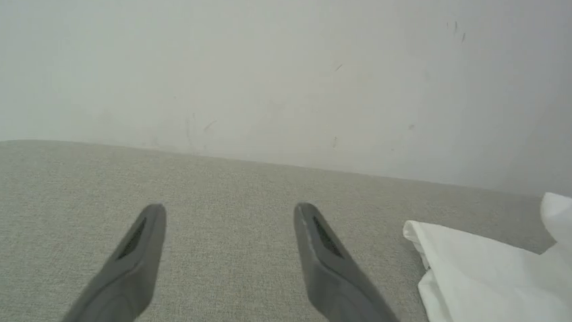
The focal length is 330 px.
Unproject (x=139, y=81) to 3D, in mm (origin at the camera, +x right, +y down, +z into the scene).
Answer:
(-246, -134, 534)

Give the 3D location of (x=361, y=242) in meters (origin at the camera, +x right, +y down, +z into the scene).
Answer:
(0.067, 0.073, 0.308)

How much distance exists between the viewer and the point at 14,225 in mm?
257

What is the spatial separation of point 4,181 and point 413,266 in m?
0.412

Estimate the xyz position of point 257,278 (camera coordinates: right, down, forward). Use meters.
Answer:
(-0.022, 0.090, 0.252)

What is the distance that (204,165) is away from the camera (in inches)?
16.25

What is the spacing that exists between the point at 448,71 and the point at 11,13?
2.318 feet

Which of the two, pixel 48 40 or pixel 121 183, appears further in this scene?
pixel 48 40

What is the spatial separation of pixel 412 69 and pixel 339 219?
0.349 meters

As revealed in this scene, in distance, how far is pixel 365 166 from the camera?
2.131ft

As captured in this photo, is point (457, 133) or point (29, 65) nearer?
point (29, 65)

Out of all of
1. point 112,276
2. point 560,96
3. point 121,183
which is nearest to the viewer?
point 112,276

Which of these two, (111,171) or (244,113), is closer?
(111,171)

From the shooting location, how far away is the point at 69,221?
0.896 ft

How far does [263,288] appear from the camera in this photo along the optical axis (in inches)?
9.58

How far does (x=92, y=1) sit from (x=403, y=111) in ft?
1.756

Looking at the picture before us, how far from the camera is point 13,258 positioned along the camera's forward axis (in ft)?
0.736

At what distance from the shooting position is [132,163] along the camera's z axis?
0.395m

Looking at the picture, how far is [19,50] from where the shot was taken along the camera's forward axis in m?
0.487

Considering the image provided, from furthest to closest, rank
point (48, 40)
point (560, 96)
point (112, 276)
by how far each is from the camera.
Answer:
1. point (560, 96)
2. point (48, 40)
3. point (112, 276)

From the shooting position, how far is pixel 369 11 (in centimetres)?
52.1

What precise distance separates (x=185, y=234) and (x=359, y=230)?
16.2 cm

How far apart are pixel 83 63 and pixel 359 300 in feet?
1.945
